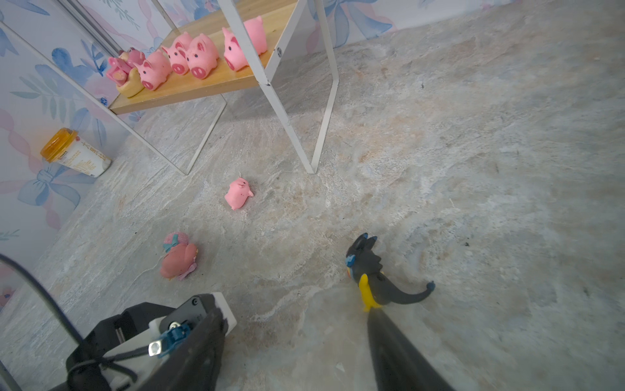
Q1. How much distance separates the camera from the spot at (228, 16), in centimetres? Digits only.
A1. 16.7

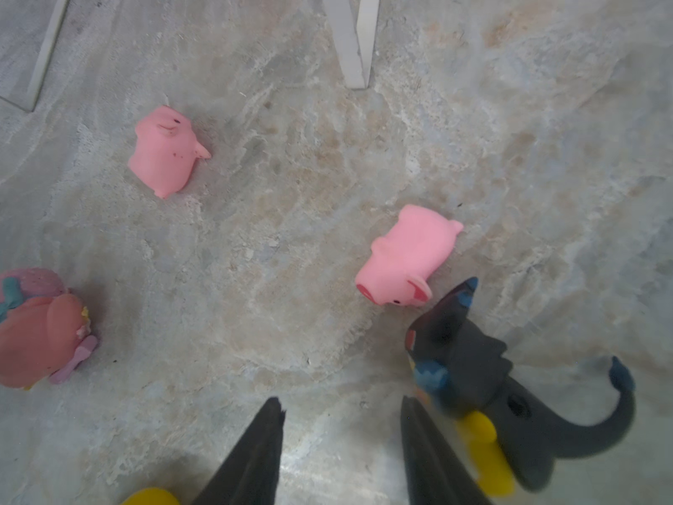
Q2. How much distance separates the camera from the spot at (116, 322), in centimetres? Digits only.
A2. 18.3

